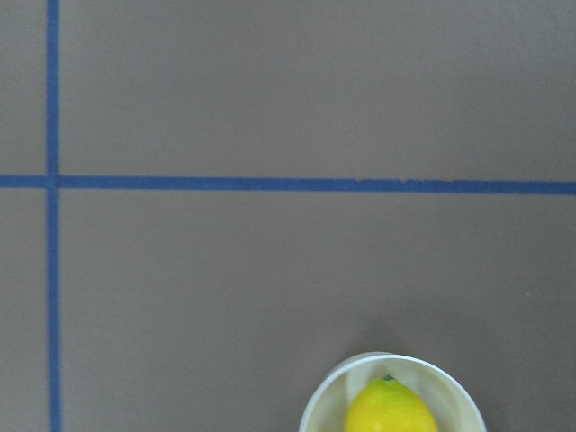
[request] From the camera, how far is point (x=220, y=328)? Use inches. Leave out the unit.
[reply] 12.0
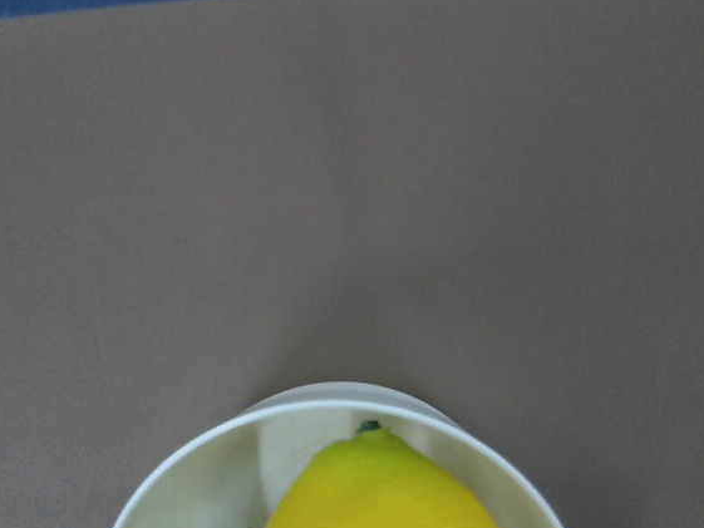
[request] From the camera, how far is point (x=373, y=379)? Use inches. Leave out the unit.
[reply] 7.0
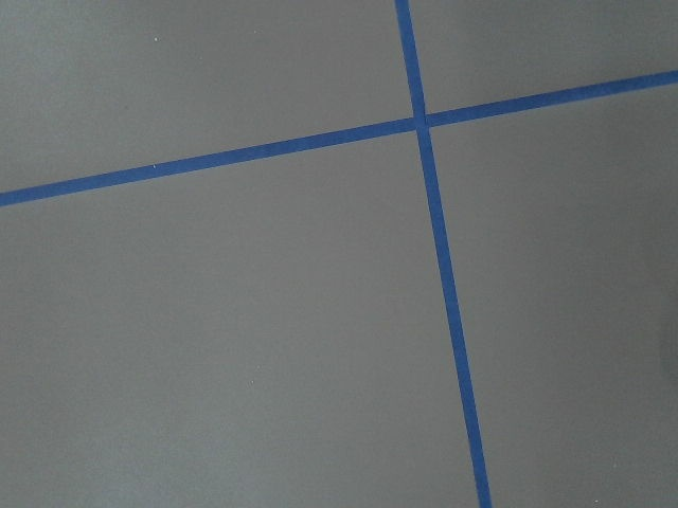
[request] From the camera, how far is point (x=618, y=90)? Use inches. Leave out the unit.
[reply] 14.7
